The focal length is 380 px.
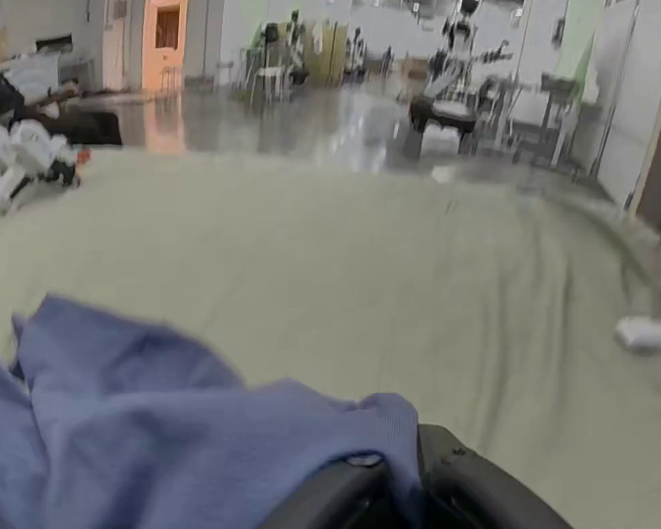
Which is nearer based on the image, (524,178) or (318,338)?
(318,338)

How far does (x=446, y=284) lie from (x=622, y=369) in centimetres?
26.0

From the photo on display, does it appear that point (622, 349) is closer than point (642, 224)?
Yes

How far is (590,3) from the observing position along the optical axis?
2.49 m

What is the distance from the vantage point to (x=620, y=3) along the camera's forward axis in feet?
7.36

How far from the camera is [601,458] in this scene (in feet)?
0.85

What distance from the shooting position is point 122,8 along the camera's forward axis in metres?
5.67

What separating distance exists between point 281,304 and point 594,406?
37.2 centimetres

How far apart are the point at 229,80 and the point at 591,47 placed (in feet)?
18.91

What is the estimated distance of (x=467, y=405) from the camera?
0.33 m

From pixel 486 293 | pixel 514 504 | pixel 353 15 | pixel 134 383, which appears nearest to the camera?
pixel 514 504

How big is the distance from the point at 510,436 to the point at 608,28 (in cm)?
407.6

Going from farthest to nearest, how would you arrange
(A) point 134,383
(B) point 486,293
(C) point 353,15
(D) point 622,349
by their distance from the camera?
(C) point 353,15
(B) point 486,293
(D) point 622,349
(A) point 134,383

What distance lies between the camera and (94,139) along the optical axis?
148.1cm

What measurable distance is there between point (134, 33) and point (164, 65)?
3.127 feet

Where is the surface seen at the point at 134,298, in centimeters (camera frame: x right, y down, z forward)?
(-25.3, 4.2, 46.0)

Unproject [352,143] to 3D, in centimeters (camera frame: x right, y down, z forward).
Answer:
(17.0, -109.3, 339.2)

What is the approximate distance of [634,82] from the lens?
2.04 metres

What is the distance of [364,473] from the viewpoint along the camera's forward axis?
8.0cm

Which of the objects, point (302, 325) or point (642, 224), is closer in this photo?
point (302, 325)

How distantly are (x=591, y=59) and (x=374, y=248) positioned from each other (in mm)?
3522

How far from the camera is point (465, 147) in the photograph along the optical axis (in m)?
3.39

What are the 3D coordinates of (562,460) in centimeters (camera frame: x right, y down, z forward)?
(19.6, 17.7, 26.7)
